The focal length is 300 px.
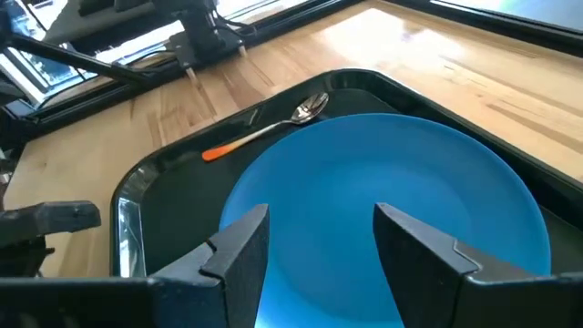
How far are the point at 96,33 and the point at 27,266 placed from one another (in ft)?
2.604

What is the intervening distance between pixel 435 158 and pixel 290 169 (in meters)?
0.139

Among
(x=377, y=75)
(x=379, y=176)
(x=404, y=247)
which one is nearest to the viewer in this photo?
(x=404, y=247)

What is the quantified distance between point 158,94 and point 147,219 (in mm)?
310

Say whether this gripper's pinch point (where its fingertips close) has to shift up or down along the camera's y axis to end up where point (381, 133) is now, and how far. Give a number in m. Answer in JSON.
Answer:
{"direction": "up", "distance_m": 0.051}

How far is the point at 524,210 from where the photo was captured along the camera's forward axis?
209 mm

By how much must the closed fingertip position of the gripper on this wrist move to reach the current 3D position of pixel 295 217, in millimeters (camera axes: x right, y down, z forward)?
(-12, 29, 163)

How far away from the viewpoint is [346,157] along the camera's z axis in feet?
1.011

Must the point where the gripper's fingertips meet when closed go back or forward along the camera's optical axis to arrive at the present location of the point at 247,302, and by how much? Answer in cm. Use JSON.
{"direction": "back", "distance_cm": 3.3}

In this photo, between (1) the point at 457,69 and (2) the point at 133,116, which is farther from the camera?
(2) the point at 133,116

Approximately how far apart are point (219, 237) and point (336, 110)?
321 mm

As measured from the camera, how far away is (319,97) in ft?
1.275

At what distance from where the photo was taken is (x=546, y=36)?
0.382 meters

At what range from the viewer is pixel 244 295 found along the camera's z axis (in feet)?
0.238

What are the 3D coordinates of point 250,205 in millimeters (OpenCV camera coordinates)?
(-43, 37, 273)

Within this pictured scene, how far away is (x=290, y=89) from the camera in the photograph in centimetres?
39.4

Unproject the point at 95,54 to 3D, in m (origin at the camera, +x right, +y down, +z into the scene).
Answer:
(-0.565, -0.311, 0.817)

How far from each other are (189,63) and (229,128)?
0.837 ft

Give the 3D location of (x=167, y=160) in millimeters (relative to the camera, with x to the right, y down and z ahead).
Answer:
(-162, -6, 366)

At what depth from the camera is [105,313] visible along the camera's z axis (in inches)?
1.36

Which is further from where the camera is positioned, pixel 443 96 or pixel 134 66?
pixel 134 66

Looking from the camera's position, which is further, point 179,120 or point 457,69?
point 179,120

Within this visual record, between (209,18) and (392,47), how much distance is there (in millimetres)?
325

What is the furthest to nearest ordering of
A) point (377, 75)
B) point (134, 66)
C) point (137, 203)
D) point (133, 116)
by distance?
point (134, 66)
point (133, 116)
point (377, 75)
point (137, 203)

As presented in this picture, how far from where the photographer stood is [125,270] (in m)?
0.256

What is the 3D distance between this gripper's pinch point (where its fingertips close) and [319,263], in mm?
142

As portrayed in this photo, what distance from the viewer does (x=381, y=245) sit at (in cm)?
9.7
